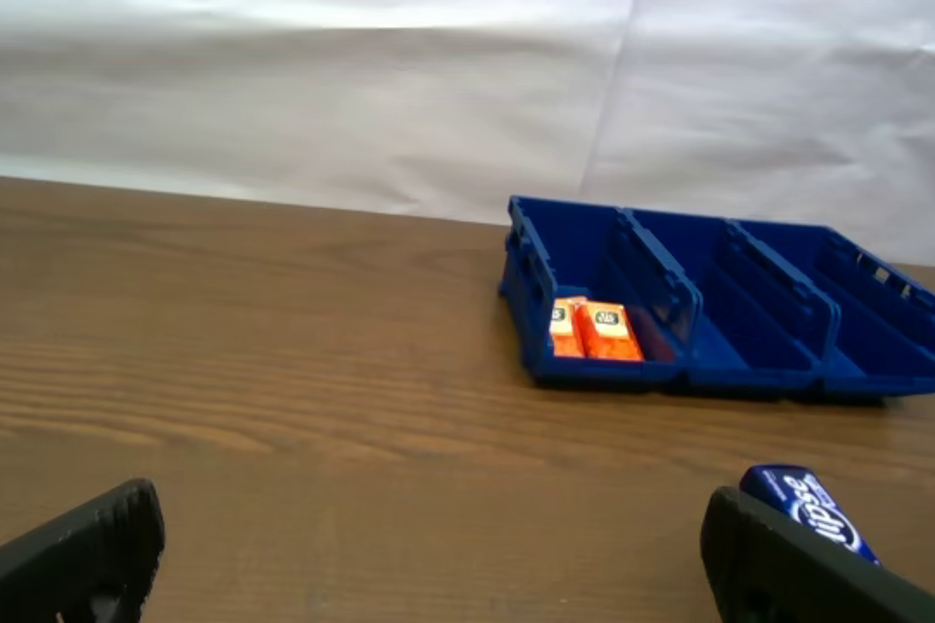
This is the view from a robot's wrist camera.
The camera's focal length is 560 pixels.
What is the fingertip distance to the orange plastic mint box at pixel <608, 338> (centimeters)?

33.0 cm

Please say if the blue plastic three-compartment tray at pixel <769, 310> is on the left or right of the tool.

right

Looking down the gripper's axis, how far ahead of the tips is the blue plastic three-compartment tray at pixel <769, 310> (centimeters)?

32.7 cm

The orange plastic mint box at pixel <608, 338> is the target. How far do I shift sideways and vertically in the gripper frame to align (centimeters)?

right: 11.5 cm, then down: 12.0 cm

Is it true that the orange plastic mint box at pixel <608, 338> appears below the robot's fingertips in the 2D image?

no

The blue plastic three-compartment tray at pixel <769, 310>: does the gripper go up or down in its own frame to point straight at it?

down

